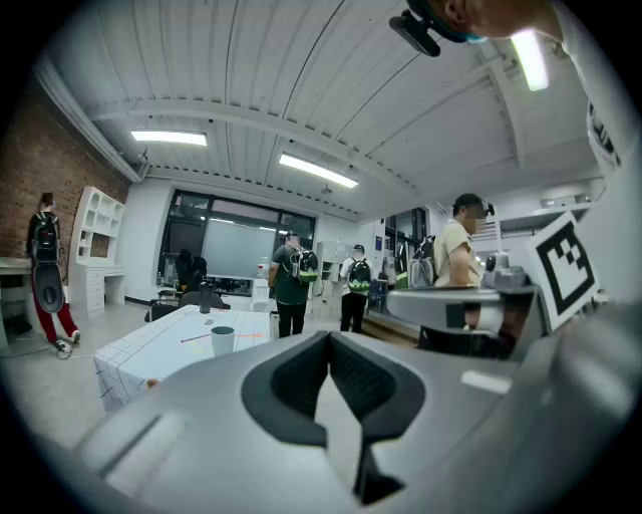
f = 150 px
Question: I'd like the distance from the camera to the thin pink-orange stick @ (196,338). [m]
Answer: From where the picture was taken, the thin pink-orange stick @ (196,338) is about 0.479 metres away.

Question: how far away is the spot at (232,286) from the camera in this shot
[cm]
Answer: Relative to the camera, the spot at (232,286) sits at a depth of 310.7 centimetres.

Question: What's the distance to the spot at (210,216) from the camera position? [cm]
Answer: In camera coordinates, the spot at (210,216) has a depth of 289.8 centimetres.

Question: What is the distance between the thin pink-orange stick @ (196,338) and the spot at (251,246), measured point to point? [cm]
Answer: The estimated distance from the spot at (251,246) to the thin pink-orange stick @ (196,338) is 311.7 centimetres.

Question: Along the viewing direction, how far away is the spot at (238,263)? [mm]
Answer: Along the camera's viewing axis, the spot at (238,263) is 3159 millimetres out.

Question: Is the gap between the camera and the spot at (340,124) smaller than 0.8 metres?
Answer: nope

